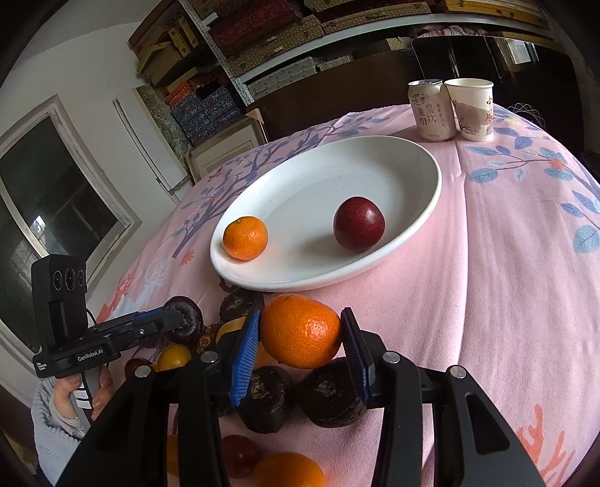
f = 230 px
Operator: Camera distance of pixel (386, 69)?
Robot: Around 73.6 cm
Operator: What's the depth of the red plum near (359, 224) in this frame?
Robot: Around 15.9 cm
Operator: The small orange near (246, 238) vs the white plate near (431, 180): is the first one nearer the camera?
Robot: No
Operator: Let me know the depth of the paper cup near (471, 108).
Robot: Around 19.0 cm
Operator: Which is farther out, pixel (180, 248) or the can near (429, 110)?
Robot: Pixel (180, 248)
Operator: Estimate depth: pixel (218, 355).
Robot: Around 7.9 cm
